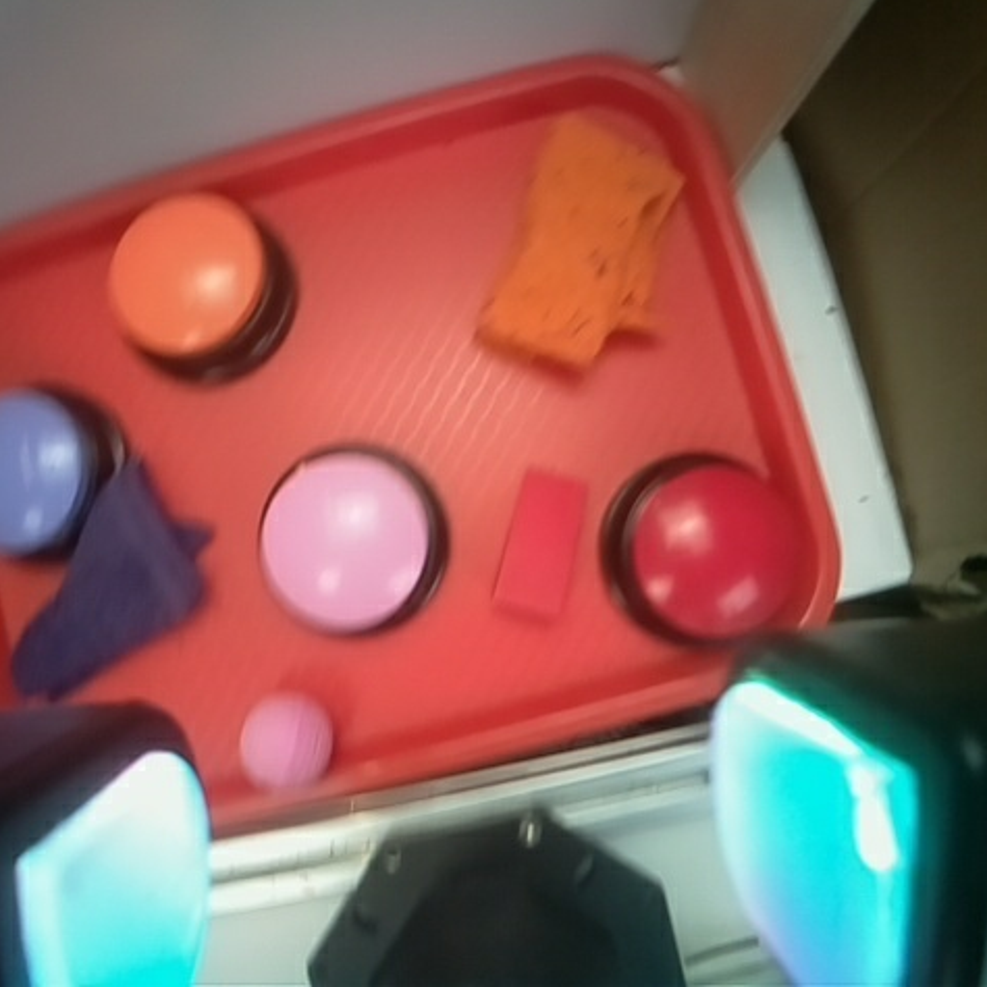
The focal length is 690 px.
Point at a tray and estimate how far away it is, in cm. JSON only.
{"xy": [391, 202], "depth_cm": 33.3}
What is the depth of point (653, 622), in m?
0.298
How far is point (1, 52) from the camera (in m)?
0.235
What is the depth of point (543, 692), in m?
0.316
